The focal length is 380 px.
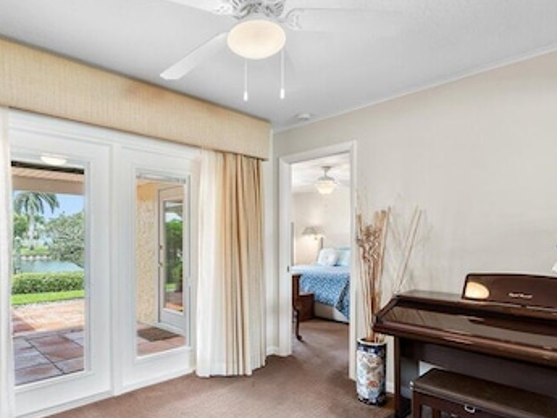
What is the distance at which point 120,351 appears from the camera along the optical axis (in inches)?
114

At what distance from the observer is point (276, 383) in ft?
10.8

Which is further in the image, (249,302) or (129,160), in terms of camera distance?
(249,302)

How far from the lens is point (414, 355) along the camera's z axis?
2763mm

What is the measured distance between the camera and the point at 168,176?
341 cm

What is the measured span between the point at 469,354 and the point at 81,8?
2990mm

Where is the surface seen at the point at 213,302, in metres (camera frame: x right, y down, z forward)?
(-0.61, 0.88, 3.44)

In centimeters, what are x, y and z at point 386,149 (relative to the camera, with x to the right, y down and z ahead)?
(89, -48, 340)

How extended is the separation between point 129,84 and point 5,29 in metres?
0.85

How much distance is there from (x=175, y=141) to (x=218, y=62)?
0.83 m

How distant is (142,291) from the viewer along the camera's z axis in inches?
134

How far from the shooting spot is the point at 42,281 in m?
2.67

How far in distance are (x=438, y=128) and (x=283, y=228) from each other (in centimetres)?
182

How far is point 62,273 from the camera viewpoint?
2763 millimetres

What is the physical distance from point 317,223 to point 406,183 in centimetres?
519

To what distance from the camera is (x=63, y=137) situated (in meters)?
2.72

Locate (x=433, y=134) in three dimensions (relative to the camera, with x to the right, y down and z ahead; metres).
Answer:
(1.17, -0.55, 3.14)

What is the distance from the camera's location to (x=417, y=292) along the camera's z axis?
9.24 feet

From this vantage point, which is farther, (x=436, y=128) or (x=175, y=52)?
(x=436, y=128)

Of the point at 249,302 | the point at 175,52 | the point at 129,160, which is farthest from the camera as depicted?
the point at 249,302

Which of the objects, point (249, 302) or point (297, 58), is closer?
point (297, 58)

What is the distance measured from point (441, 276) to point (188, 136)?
2.34 m

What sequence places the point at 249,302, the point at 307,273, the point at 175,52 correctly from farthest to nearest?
the point at 307,273 > the point at 249,302 > the point at 175,52
